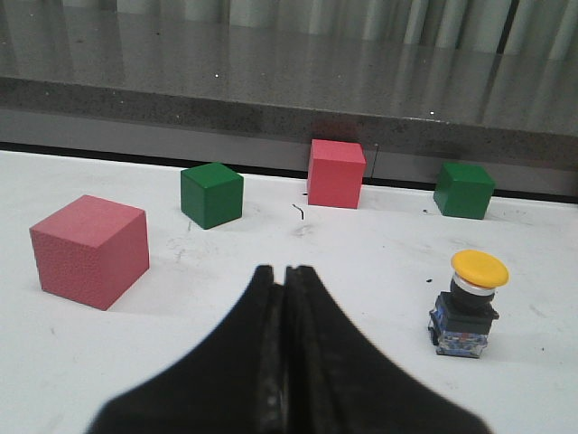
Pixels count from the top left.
Swiping on a touchscreen showing this image from the green cube at (211, 189) straight over to the pink-red cube at (91, 246), would the swipe go right or left?
Left.

Rotate the picture so its right edge becomes the top. Is the pink-red cube at (91, 246) now below or above the green cube at (211, 189)?
Below.

